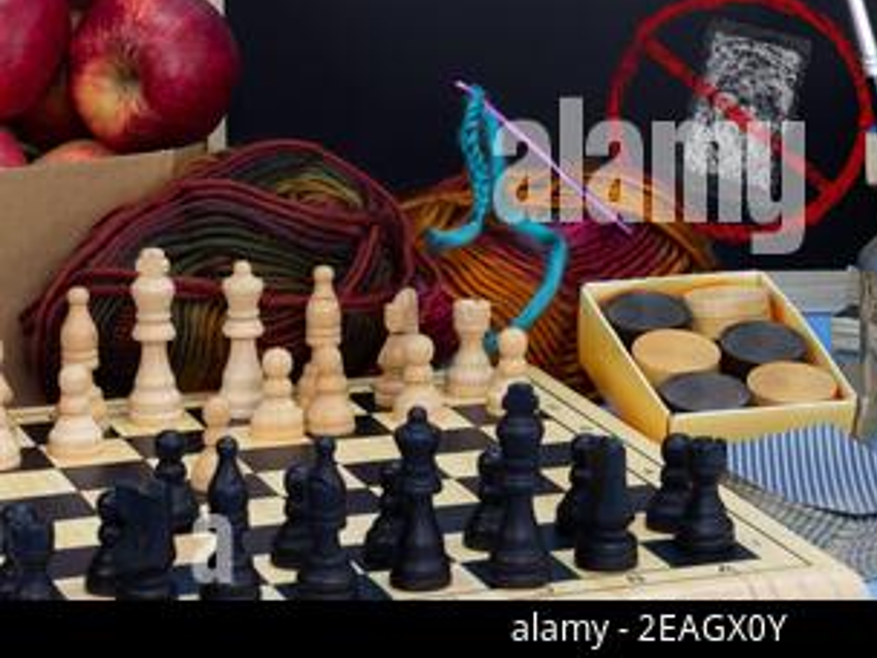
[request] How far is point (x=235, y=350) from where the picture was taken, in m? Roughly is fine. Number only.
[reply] 1.18
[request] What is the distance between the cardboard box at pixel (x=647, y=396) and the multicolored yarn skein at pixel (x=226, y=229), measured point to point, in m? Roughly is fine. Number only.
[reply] 0.17
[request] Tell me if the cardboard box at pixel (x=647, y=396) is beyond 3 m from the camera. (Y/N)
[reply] N
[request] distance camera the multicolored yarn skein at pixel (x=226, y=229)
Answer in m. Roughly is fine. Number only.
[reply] 1.19
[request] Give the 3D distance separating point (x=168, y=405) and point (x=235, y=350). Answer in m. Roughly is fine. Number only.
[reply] 0.03
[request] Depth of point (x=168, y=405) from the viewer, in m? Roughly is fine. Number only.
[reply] 1.16
